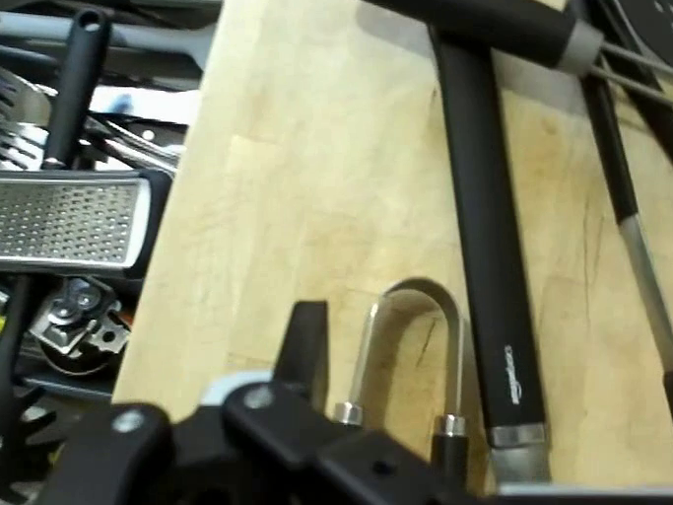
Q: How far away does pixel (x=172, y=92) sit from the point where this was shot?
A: about 0.549 metres
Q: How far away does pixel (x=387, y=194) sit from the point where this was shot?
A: about 0.348 metres
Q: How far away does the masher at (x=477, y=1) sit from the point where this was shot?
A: about 0.334 metres
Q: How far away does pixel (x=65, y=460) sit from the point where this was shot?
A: about 0.102 metres
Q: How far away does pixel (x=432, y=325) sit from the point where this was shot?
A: about 0.332 metres
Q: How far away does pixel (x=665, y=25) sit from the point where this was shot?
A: about 0.357 metres
